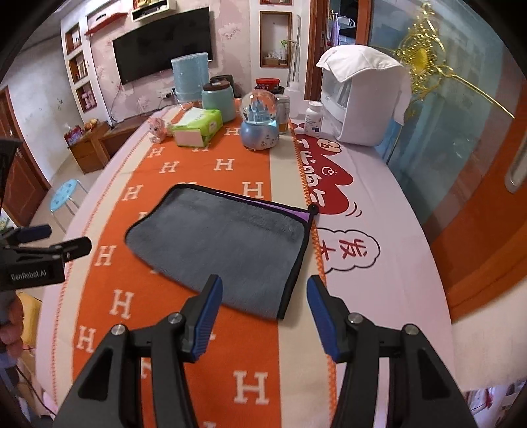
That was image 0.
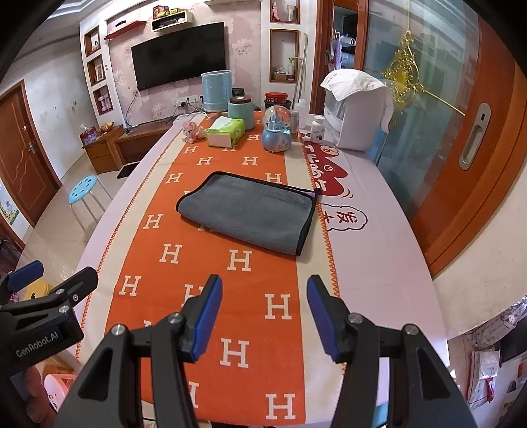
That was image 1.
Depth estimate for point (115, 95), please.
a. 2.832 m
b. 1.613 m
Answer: b. 1.613 m
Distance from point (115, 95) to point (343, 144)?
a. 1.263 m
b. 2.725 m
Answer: b. 2.725 m
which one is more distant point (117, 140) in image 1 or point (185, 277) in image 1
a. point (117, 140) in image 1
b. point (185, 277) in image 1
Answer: a. point (117, 140) in image 1
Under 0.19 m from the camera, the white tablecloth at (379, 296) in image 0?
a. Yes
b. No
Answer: b. No
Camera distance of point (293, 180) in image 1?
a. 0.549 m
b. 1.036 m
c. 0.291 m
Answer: a. 0.549 m
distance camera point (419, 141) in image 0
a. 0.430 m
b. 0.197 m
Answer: a. 0.430 m
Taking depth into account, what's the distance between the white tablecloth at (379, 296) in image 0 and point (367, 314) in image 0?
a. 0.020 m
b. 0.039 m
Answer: b. 0.039 m
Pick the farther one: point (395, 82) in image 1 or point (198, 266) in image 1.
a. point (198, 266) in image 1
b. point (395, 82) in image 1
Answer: b. point (395, 82) in image 1
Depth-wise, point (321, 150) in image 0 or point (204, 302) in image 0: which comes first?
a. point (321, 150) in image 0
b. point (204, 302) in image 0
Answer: b. point (204, 302) in image 0
